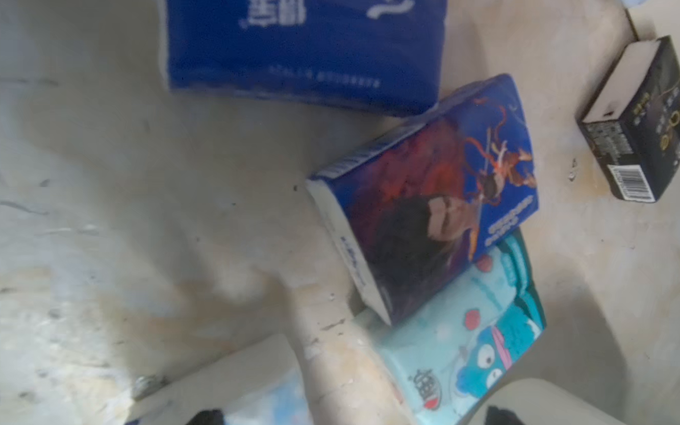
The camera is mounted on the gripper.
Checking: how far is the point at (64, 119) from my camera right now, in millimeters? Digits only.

95

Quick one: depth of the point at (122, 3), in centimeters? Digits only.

9.5

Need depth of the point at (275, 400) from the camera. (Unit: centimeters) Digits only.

9.6

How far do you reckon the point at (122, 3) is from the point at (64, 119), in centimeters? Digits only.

3.2

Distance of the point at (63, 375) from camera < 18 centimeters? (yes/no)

Yes.

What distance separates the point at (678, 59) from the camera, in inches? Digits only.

6.6

